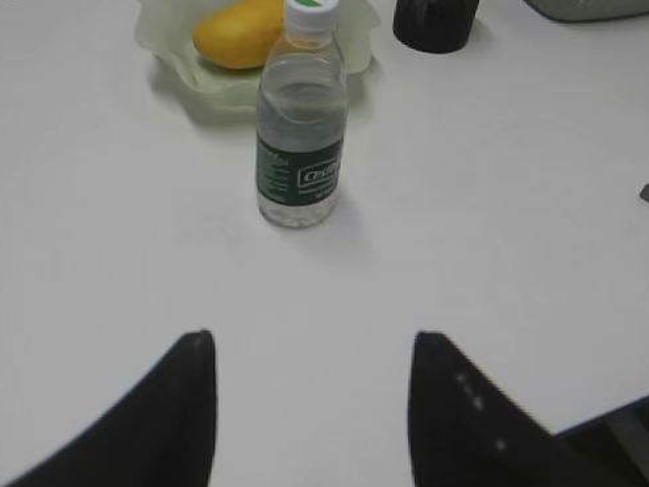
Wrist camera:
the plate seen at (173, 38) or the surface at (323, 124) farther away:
The plate seen at (173, 38)
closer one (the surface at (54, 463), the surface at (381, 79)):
The surface at (54, 463)
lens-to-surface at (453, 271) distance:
17 inches
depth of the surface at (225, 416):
14 inches
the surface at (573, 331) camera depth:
17 inches
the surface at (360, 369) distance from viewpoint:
15 inches
